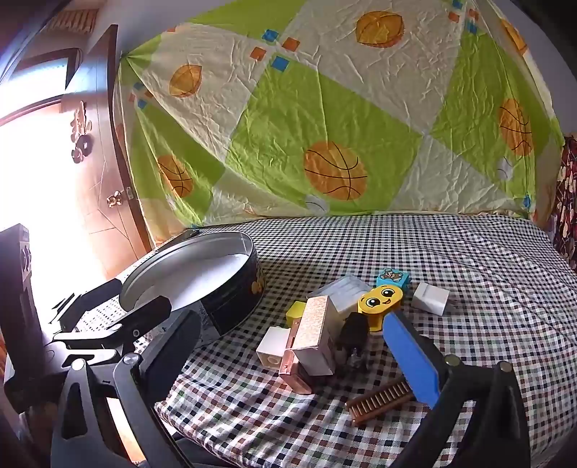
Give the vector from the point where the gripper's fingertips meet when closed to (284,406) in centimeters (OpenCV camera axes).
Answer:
(-0.8, 11.6, 4.3)

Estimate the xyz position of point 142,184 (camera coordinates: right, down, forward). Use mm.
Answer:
(-566, -241, 681)

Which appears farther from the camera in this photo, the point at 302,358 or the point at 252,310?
the point at 252,310

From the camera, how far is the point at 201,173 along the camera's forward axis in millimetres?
630

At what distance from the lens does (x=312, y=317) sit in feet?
0.674

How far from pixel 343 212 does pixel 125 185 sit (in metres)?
0.843

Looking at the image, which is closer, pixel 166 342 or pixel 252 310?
pixel 166 342

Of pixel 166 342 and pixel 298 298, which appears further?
pixel 298 298

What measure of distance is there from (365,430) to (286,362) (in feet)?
0.325

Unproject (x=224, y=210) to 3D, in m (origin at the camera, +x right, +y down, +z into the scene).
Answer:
(-0.212, -0.121, 0.677)

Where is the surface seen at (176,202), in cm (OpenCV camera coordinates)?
(-40.6, -15.9, 69.6)

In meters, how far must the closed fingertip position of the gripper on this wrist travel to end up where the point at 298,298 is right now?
0.199

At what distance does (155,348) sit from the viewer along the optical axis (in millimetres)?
71

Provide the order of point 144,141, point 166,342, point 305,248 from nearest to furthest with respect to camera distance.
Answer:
point 166,342, point 305,248, point 144,141

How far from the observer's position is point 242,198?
64.6 cm

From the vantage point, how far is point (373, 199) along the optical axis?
530mm

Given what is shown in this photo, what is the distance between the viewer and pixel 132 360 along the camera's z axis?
6.2 cm

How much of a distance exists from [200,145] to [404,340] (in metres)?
0.704

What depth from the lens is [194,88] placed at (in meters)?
0.481

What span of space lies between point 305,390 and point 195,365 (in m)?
0.143

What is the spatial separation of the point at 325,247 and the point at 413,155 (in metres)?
0.311

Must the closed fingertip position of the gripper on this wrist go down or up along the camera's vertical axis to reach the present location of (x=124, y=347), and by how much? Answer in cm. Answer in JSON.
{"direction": "down", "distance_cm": 1.8}

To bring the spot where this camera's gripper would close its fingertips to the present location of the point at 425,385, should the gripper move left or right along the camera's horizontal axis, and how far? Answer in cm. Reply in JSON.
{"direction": "right", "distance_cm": 4.9}

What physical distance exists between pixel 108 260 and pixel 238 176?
3.522ft

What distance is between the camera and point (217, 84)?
46.6 centimetres

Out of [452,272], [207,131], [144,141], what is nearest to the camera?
[452,272]

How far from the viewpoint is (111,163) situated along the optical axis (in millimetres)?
653
